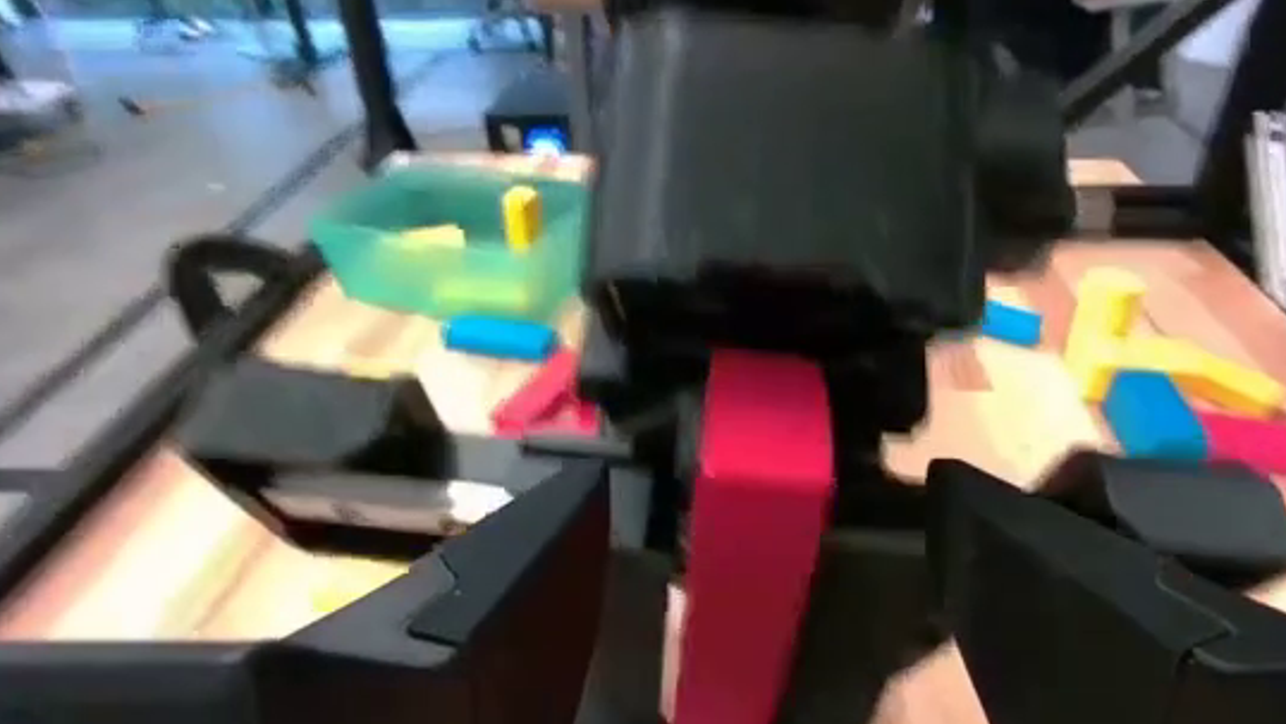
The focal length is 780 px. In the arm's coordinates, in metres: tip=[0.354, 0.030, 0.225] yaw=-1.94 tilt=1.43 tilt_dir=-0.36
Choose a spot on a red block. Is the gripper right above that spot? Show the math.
Red block: pixel (761, 495)
Spot straight below the gripper: (774, 495)
Gap right in the image ≈ -0.003 m
Gap up in the image ≈ -0.018 m
Image right, in the arm's axes = (cos(yaw), sin(yaw)) = (cos(-1.94), sin(-1.94)) = (-0.361, -0.933)
Image up, in the arm's axes = (-sin(yaw), cos(yaw)) = (0.933, -0.361)
Move = gap right × image right + gap up × image up = -0.003 × (-0.361, -0.933) + (-0.018) × (0.933, -0.361) = (-0.016, 0.009) m
Target = tip + move = (0.354, 0.030) + (-0.016, 0.009) = (0.338, 0.039) m
Distance to move = √((-0.016)² + 0.009²) = 0.018 m
Lined up (within 0.02 m)? 0.018 < 0.02, so yes
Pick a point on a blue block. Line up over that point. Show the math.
Blue block: pixel (1150, 414)
Spot straight below the gripper: (774, 495)
Gap right in the image ≈ 0.219 m
Gap up in the image ≈ 0.260 m
Image right, in the arm's axes = (cos(yaw), sin(yaw)) = (cos(-1.94), sin(-1.94)) = (-0.361, -0.933)
Image up, in the arm's axes = (-sin(yaw), cos(yaw)) = (0.933, -0.361)
Move = gap right × image right + gap up × image up = 0.219 × (-0.361, -0.933) + 0.260 × (0.933, -0.361) = (0.164, -0.298) m
Target = tip + move = (0.354, 0.030) + (0.164, -0.298) = (0.518, -0.268) m
Distance to move = √(0.164² + (-0.298)²) = 0.340 m
Lined up before moving (within 0.02 m)? 0.340 ≥ 0.02, so no
